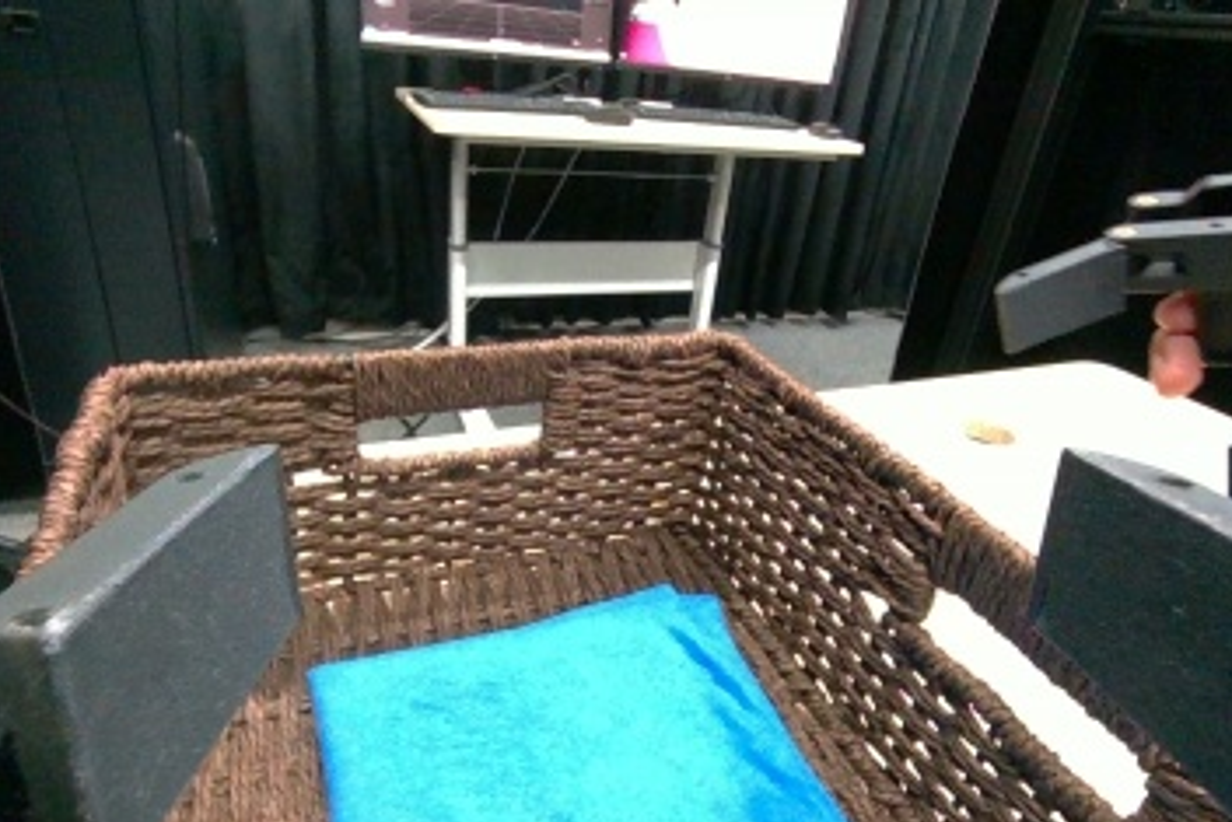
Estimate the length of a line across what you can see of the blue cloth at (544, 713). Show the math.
True span ≈ 16.4 cm
Endpoints: (316, 713), (775, 713)
Span in the image = 775 - 316 = 459 px
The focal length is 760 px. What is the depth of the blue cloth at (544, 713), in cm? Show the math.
Depth = focal length * true span / span in the image = 760 * 16.4 / 459 = 27.2 cm
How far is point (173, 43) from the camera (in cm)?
124.3
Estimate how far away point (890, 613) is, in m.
0.273
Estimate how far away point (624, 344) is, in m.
0.339
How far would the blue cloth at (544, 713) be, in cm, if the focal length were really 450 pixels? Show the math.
Depth = focal length * true span / span in the image = 450 * 16.4 / 459 = 16.1 cm
